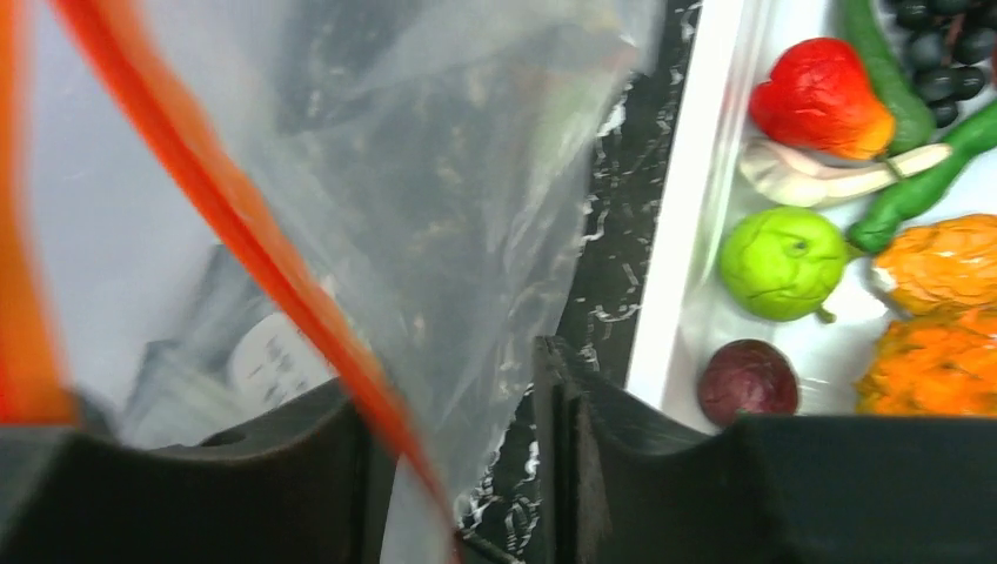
Jaw opening for the food at x=782, y=260?
A: 0.173 m
B: 0.036 m
C: 0.102 m
D: 0.060 m
=> D: 0.060 m
distance from camera to the white bin at x=703, y=141?
A: 0.222 m
B: 0.400 m
=> A: 0.222 m
